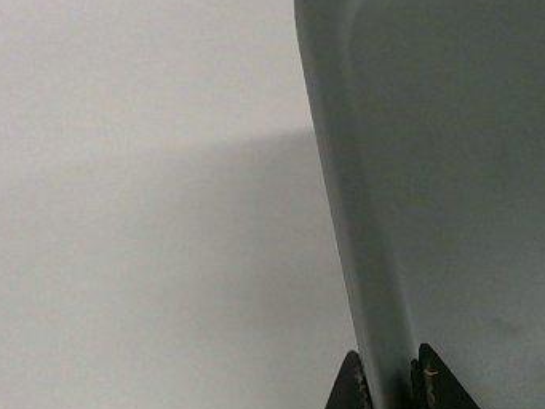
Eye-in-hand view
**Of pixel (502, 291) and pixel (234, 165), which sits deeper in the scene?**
Pixel (234, 165), it's more distant.

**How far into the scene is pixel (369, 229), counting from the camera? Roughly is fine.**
It's roughly 114 millimeters from the lens.

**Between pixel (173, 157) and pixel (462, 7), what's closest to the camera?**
Pixel (462, 7) is closer.

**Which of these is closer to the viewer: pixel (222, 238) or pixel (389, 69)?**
It looks like pixel (389, 69) is nearer.

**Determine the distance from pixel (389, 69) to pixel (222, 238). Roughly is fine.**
They're about 106 millimeters apart.

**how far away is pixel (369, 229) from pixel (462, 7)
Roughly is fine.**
Approximately 59 millimeters.

